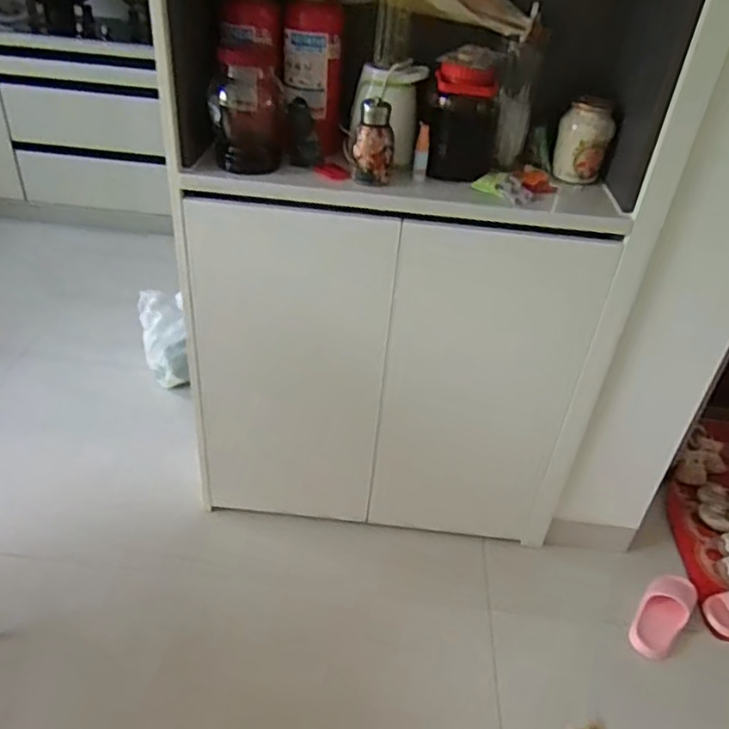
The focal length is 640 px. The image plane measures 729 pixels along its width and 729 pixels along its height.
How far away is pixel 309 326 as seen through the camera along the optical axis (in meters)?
1.299

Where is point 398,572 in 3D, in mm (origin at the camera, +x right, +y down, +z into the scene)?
(81, 495, 1527)

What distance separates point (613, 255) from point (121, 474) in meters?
1.909

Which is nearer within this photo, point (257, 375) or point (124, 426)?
point (257, 375)

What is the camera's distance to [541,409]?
1397mm

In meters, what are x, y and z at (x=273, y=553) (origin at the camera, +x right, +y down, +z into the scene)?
(-0.216, 0.450, 1.534)

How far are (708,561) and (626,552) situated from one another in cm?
20.1

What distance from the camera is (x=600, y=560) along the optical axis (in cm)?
155.6

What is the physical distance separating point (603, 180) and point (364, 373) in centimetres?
60.0

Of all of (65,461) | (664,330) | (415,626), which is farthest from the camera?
(65,461)

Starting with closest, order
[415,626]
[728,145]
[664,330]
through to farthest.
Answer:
[728,145], [664,330], [415,626]

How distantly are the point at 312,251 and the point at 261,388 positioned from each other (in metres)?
0.332

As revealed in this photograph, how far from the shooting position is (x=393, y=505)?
1595mm

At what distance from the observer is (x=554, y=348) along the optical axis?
133.3 centimetres

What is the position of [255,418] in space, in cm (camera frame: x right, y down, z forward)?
(-24.1, 11.9, 142.5)

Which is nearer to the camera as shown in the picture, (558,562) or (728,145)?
(728,145)

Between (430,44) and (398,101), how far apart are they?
13.1 centimetres

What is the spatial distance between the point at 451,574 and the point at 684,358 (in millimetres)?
711

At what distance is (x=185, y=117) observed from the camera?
1163mm

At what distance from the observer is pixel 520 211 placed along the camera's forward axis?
1.172 meters

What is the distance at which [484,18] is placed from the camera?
46.87 inches

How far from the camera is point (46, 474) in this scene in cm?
218.0

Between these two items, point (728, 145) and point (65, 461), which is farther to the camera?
point (65, 461)
